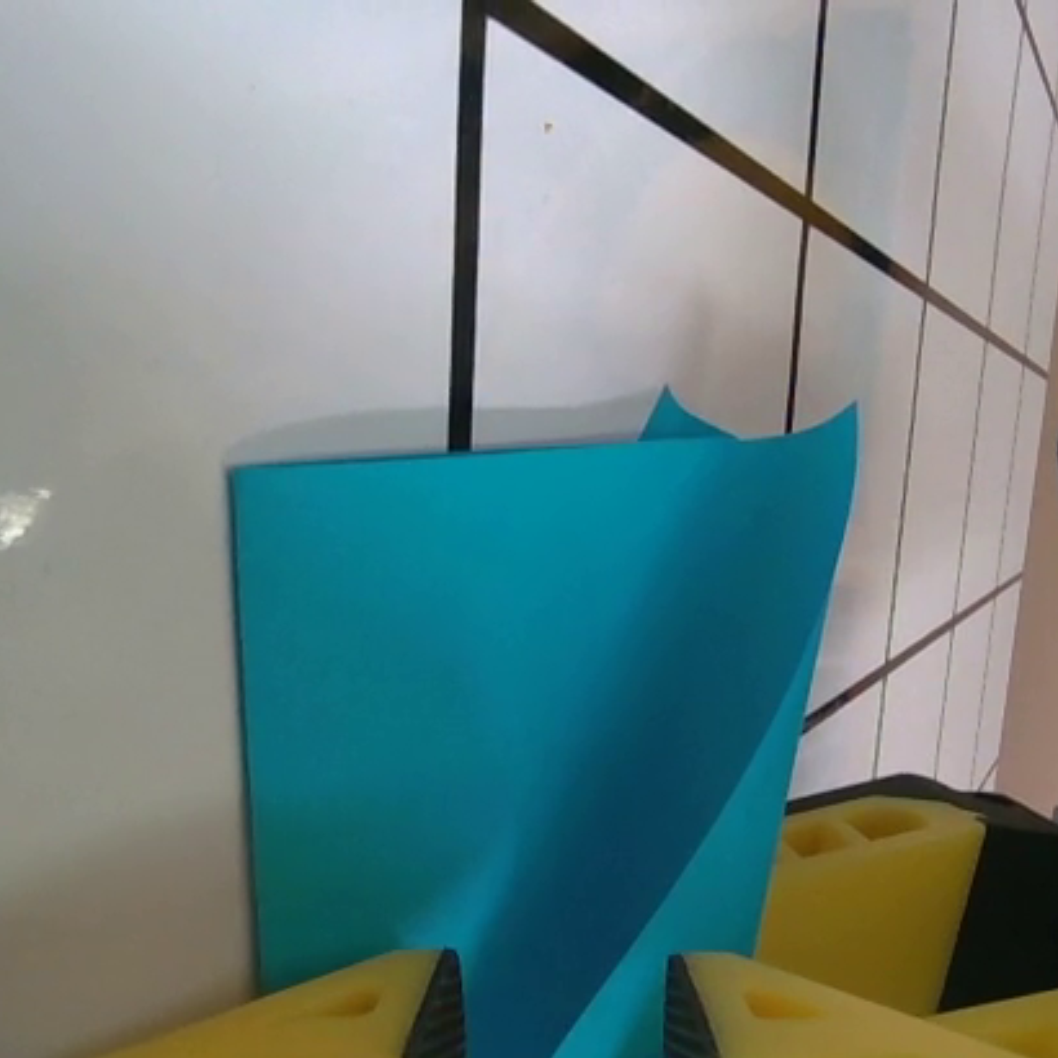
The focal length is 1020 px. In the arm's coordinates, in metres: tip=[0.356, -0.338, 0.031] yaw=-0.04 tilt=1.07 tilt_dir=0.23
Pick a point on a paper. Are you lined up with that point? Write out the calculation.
Paper: at (507, 672)
Going straight down, the gripper lands at: (449, 959)
Error right in the image ≈ 0.011 m
Error up in the image ≈ 0.026 m
Image right, in the arm's axes = (cos(yaw), sin(yaw)) = (cos(-0.04), sin(-0.04)) = (0.999, -0.040)
Image up, in the arm's axes = (-sin(yaw), cos(yaw)) = (0.040, 0.999)
Move = error right * image right + error up * image up = 0.011 * (0.999, -0.040) + 0.026 * (0.040, 0.999) = (0.012, 0.026) m
New position = tip + move = (0.356, -0.338) + (0.012, 0.026) = (0.368, -0.312) m
Length of the move = sqrt(0.012^2 + 0.026^2) = 0.029 m
Lined up (within 0.02 m)? 0.029 >= 0.02, so no
